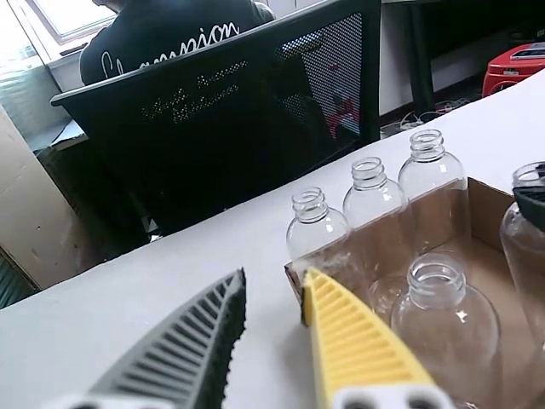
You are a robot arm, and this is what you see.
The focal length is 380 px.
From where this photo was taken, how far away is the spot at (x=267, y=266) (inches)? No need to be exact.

14 in.

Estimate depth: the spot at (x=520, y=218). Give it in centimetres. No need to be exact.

17 cm.

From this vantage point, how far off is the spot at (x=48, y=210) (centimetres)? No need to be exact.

119 cm.

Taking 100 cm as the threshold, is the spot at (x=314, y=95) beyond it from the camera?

No.

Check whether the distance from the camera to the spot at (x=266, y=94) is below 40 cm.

No.

